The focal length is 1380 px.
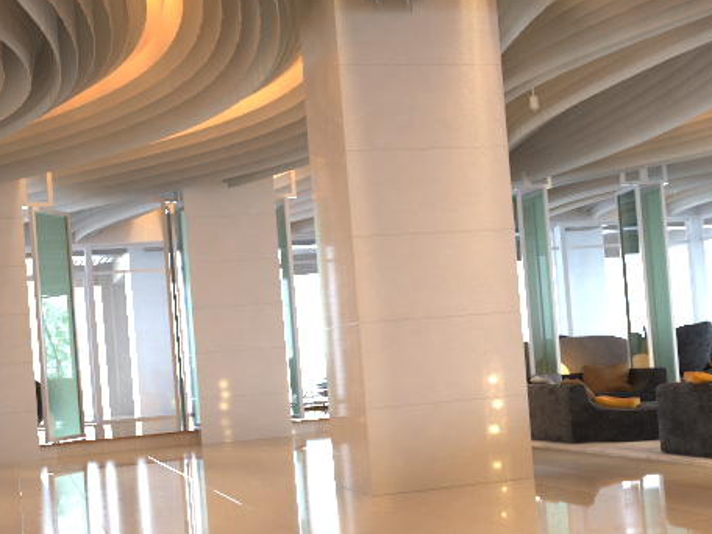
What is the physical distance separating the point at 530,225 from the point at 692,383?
11.0m

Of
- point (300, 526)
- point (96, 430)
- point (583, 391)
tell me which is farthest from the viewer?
point (96, 430)

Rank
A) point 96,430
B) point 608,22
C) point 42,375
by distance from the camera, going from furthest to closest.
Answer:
1. point 96,430
2. point 42,375
3. point 608,22

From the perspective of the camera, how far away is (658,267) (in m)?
21.7

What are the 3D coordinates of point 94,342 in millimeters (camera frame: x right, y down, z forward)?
(-4790, 1416, 26407)

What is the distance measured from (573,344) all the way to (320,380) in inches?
231

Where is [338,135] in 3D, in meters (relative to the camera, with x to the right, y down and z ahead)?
(-0.12, -0.97, 10.33)

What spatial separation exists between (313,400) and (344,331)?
14394 mm

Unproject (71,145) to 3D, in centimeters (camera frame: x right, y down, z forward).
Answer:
(-324, -138, 1652)

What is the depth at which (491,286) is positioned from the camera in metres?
10.3

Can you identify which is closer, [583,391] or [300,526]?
[300,526]

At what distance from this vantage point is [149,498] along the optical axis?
11432 mm

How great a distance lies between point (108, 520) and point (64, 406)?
9978mm

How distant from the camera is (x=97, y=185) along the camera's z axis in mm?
19935

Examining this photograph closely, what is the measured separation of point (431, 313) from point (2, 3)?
12.4ft

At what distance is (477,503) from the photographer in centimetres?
885

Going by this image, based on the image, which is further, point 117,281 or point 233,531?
point 117,281

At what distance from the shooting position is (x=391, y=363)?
10.1m

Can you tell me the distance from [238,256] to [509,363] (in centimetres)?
974

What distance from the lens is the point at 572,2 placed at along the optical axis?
38.4 ft

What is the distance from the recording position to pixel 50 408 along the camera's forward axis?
63.3ft

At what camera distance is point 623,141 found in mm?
18191
